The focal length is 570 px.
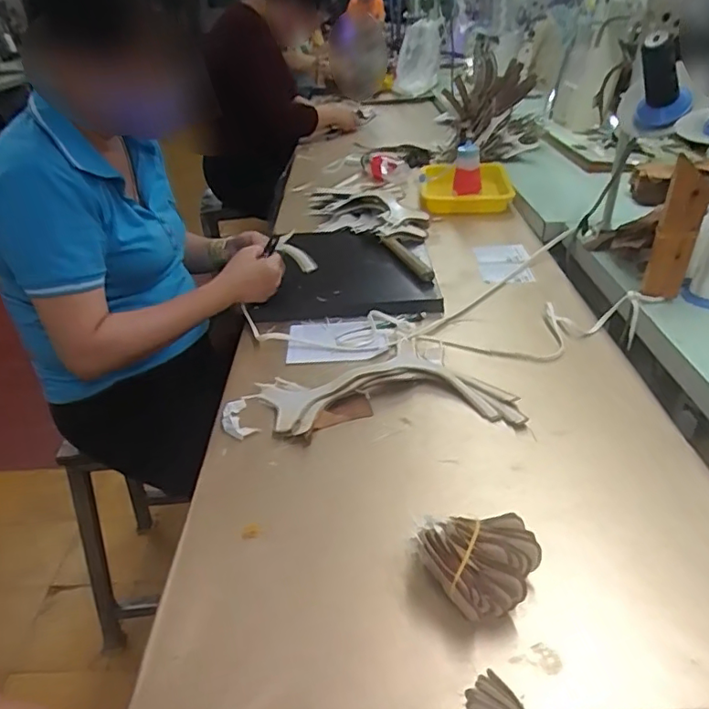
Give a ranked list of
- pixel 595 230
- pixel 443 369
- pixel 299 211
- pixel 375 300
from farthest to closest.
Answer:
pixel 299 211 > pixel 595 230 > pixel 375 300 > pixel 443 369

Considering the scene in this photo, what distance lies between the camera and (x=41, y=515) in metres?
1.428

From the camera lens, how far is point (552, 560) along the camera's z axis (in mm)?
488

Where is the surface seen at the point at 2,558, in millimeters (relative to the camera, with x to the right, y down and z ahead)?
(-808, 469, 1300)

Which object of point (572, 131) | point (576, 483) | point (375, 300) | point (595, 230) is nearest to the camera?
point (576, 483)

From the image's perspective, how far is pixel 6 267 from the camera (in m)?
0.722

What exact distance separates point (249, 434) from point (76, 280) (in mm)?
304

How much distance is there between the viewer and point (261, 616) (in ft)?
1.512

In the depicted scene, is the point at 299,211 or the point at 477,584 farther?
the point at 299,211

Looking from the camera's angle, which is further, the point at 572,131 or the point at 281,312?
the point at 572,131

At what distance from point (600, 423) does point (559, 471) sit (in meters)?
0.100

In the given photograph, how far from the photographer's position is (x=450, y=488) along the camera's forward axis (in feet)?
1.860

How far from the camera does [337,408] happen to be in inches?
26.07

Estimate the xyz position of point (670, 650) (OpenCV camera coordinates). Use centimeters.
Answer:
(23.6, 22.1, 42.3)

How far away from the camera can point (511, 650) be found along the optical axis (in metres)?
0.430

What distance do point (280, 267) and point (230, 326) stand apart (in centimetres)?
11.2

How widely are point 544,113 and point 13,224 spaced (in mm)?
1297

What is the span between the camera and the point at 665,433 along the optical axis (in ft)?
2.019

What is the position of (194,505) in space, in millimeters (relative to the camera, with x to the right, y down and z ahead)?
(-162, 153, 574)

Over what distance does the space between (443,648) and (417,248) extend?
2.263 ft

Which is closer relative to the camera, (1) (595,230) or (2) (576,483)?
(2) (576,483)

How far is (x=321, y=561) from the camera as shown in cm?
50.0

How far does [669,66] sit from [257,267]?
0.586 meters
